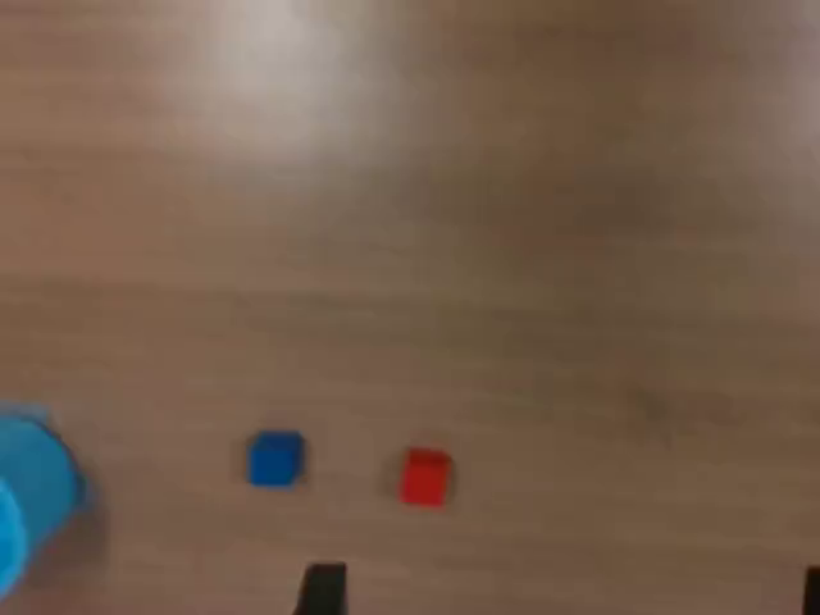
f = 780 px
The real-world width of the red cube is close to 26 millimetres.
